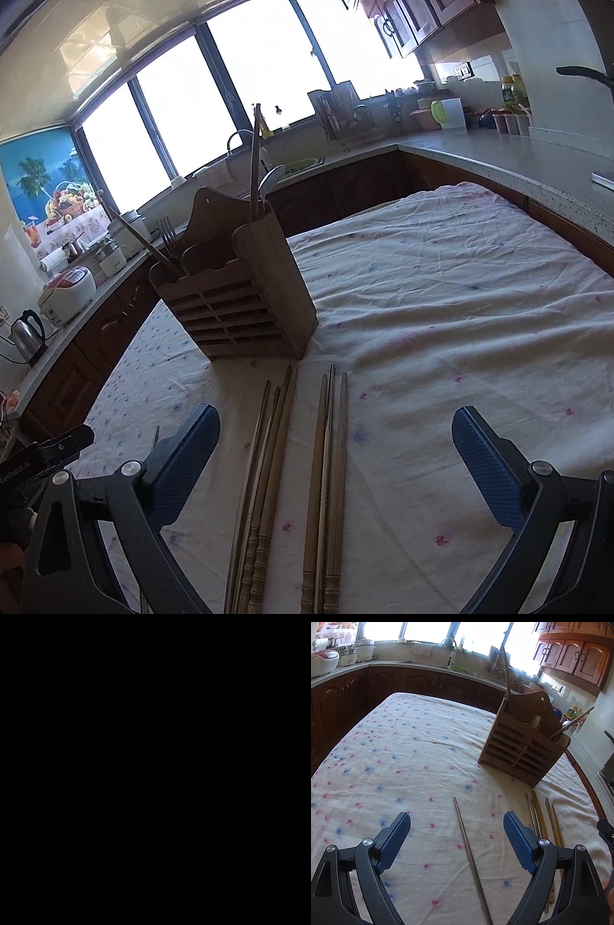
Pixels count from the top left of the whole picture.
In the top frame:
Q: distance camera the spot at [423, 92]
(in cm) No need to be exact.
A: 134 cm
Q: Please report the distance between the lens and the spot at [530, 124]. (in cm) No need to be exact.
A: 55 cm
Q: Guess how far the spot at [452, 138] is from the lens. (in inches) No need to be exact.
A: 32 in
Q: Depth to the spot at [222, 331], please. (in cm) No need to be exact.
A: 31 cm
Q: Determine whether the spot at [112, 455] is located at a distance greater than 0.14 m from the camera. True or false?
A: True
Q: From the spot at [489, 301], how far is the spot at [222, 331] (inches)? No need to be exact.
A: 11 in
